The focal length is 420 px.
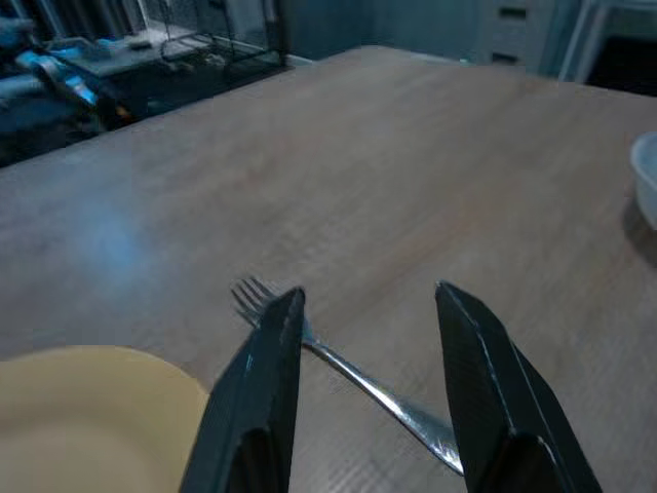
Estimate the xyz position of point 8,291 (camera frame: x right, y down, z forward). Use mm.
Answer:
(-207, 29, 267)

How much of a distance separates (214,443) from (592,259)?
0.258 meters

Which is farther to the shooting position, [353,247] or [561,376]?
[353,247]

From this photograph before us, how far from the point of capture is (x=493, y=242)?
0.270 metres

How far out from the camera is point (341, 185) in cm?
34.2

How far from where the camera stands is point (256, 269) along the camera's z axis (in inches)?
10.40

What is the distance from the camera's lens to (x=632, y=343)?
0.203 metres

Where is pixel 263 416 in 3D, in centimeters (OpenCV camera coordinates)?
(-1.1, 2.7, 6.6)

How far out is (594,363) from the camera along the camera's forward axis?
19.5 cm

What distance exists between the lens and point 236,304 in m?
0.243

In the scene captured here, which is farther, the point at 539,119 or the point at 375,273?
the point at 539,119

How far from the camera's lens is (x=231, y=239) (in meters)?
0.292

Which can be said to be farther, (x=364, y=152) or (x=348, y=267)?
(x=364, y=152)

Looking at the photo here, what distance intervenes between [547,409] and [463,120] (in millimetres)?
409

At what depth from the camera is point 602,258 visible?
0.826ft

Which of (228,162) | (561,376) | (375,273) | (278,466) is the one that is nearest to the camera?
(278,466)

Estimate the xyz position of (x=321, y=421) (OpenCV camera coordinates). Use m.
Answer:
(-0.004, 0.076, 0.179)

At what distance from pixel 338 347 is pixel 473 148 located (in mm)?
252

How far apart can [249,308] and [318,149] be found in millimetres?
206

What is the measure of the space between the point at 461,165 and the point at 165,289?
0.253m

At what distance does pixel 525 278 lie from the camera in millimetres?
242

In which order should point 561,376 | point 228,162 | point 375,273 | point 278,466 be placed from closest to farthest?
point 278,466 → point 561,376 → point 375,273 → point 228,162

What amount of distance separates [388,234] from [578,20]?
4.733 ft
